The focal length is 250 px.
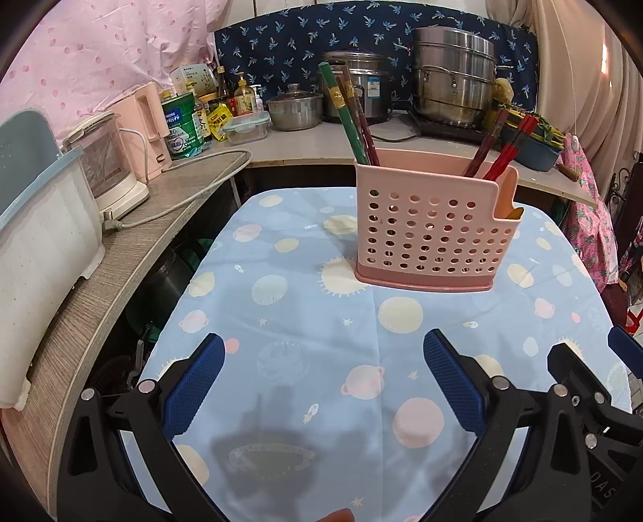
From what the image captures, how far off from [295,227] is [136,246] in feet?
0.842

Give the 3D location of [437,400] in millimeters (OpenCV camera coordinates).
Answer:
(106, 128, 182)

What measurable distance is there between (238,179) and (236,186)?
0.025 metres

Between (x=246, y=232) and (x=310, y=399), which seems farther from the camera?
(x=246, y=232)

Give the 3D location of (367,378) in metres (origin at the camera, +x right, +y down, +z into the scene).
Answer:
(0.043, 0.110, 0.209)

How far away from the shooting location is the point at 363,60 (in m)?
0.575

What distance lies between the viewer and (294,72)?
0.848 metres

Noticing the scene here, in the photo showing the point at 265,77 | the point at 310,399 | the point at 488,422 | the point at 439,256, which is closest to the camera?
the point at 488,422

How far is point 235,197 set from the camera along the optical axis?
1.969 feet

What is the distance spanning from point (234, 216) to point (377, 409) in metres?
0.397

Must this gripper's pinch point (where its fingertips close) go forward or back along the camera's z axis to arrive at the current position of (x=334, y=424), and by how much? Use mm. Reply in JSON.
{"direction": "forward", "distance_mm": 50}

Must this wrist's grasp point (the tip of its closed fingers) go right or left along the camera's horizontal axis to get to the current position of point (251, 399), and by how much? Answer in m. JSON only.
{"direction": "left", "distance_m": 0.066}

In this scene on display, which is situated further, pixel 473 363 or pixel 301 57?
pixel 301 57

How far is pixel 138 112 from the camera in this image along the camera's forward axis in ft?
1.247

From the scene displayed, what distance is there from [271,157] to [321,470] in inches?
23.22

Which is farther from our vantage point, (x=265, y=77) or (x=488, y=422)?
(x=265, y=77)

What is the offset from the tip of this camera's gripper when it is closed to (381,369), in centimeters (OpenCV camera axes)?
(5.7, 6.9, 8.3)

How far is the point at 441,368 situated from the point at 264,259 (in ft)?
0.941

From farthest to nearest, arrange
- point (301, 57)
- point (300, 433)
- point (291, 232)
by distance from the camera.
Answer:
1. point (301, 57)
2. point (291, 232)
3. point (300, 433)

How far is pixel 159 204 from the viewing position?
0.377 m

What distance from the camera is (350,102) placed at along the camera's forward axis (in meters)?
0.216

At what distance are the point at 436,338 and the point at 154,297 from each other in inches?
21.32

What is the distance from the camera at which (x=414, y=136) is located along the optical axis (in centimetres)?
59.6

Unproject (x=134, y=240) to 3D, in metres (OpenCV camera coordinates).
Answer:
(-0.292, -0.031, 0.303)

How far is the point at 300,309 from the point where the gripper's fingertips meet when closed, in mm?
147

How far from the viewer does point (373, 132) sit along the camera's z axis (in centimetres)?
64.6

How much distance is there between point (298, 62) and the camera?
2.641 ft
